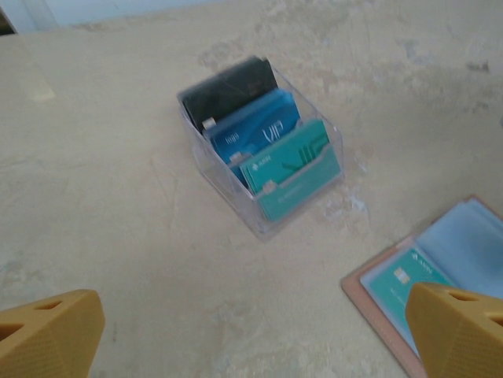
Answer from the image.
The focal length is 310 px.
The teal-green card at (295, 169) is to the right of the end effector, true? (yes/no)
Yes.
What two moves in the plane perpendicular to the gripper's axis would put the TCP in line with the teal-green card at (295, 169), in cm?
Right 4 cm, down 3 cm.
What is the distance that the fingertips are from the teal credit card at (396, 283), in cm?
18 cm.
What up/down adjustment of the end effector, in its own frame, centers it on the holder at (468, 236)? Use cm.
Down 8 cm.
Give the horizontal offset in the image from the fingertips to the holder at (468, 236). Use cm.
Right 18 cm.
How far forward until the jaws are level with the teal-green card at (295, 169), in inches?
7 in.
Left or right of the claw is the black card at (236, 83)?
Left.
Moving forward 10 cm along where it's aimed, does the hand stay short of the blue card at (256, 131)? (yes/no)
Yes.
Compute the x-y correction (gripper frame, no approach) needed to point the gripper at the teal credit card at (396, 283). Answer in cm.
Right 11 cm, down 10 cm.
